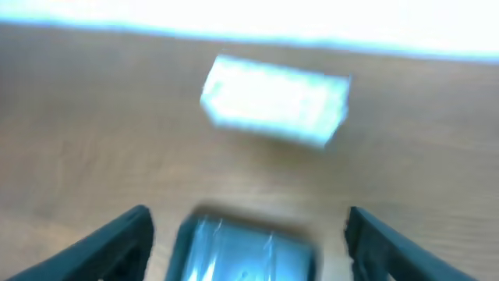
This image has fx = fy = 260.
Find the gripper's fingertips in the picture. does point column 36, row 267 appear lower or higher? lower
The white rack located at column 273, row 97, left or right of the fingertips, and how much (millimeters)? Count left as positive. -14
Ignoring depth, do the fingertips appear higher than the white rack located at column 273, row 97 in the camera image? no
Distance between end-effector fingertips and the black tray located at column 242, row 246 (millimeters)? 276
